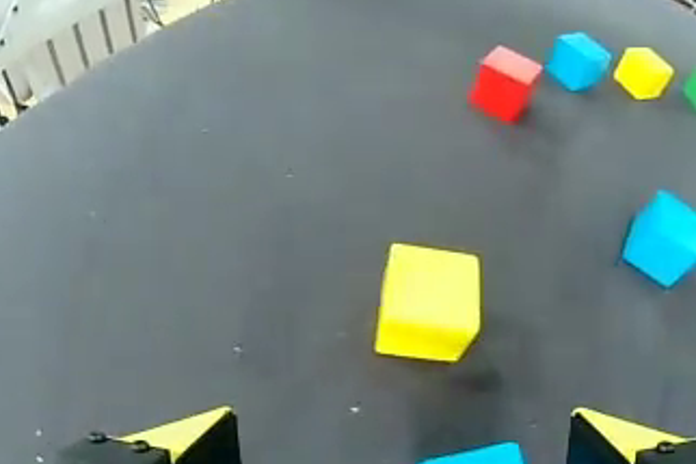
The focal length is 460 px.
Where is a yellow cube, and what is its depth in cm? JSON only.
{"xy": [429, 316], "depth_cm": 14.3}
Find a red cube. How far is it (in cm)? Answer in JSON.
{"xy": [504, 83], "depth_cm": 23.7}
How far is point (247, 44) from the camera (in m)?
0.26
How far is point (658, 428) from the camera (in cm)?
16.5
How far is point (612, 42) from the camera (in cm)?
36.3
